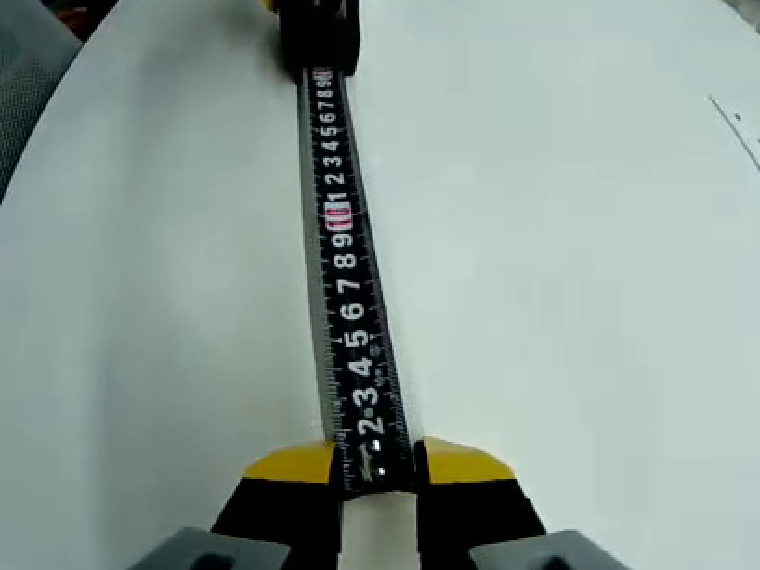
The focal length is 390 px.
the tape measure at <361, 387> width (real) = 2.3 centimetres
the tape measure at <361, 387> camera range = 11.9 centimetres
